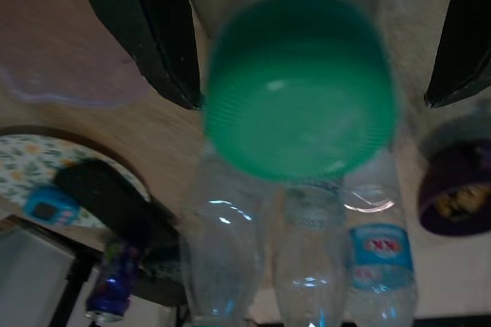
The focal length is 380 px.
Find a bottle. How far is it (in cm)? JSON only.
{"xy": [311, 268], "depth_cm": 25.3}
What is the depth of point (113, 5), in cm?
6.6
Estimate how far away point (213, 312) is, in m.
0.210
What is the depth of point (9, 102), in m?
0.364
